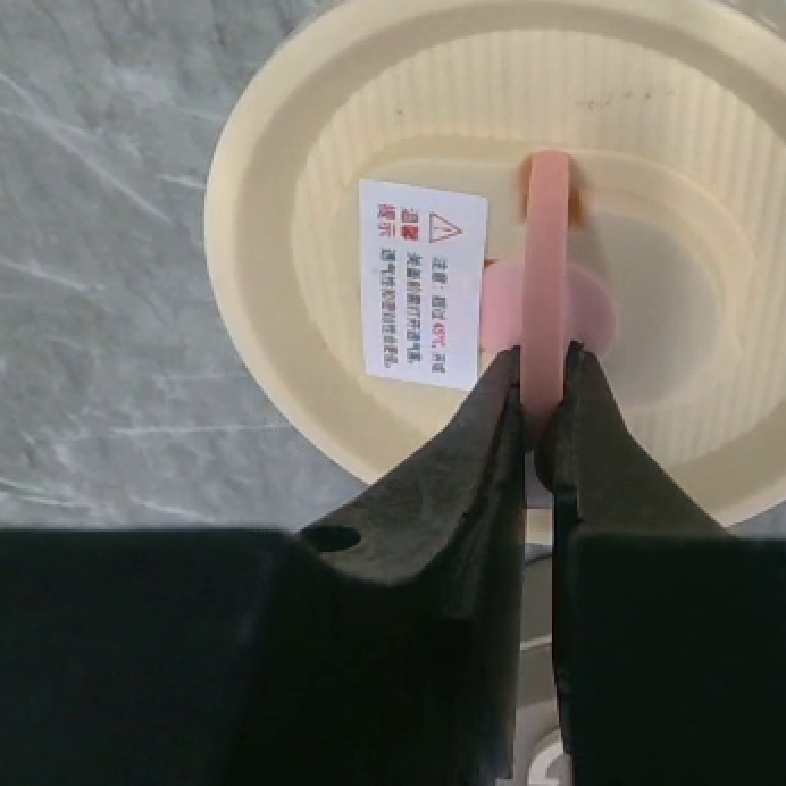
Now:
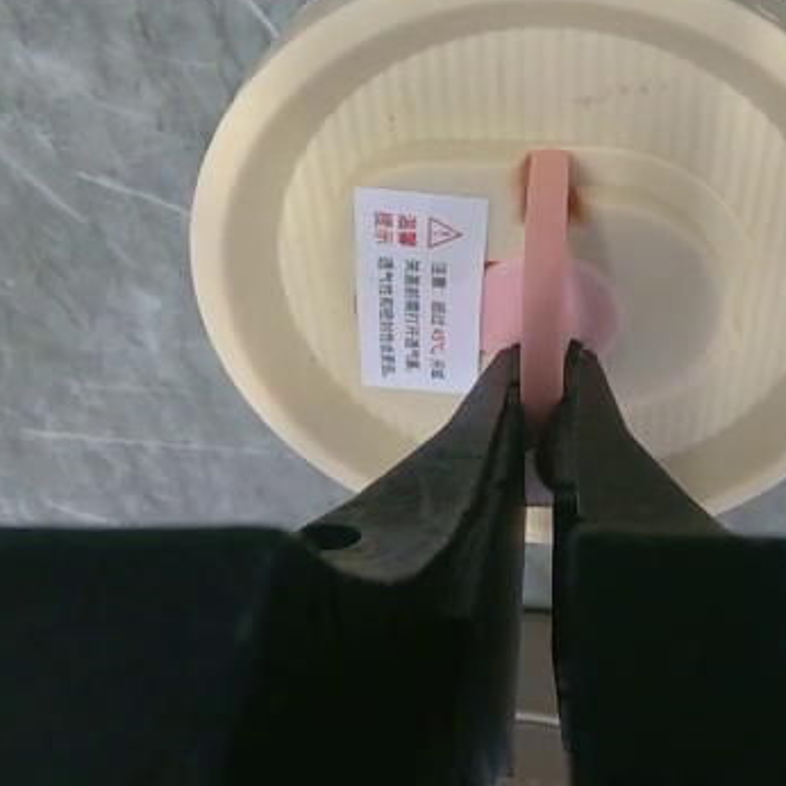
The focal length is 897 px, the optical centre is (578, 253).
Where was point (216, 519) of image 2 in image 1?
[293, 496]
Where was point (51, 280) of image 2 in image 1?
[138, 280]
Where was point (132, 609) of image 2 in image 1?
on the gripper
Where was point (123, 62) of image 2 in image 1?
[203, 69]
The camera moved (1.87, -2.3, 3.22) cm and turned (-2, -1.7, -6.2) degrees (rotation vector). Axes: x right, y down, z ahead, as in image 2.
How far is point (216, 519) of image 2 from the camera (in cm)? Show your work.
In image 1: (293, 496)
Lens distortion: small
Without the rotation = (293, 496) rotated by (2, 1.7, 6.2) degrees = (302, 431)
Disparity in y = 431 - 519 = -88 px
Pixels from centre = 431 - 253 = 178 px
Depth = (focal length * move down - pixels from centre * move ahead) / disparity = (897 * (-2.3) - 178 * 3.22) / (-88) = (-2063.1 - 573.16) / (-88) = -2636.26 / (-88) = 30.0 cm
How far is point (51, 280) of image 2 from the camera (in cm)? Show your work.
In image 1: (138, 280)
Lens distortion: small
Without the rotation = (138, 280) rotated by (2, 1.7, 6.2) degrees = (172, 203)
Disparity in x = 172 - 51 = 121 px
Pixels from centre = 172 - 578 = -406 px
Depth = (focal length * move right - pixels from centre * move ahead) / disparity = (897 * 1.87 - (-406) * 3.22) / 121 = (1677.39 - (-1307.32)) / 121 = 2984.71 / 121 = 24.7 cm
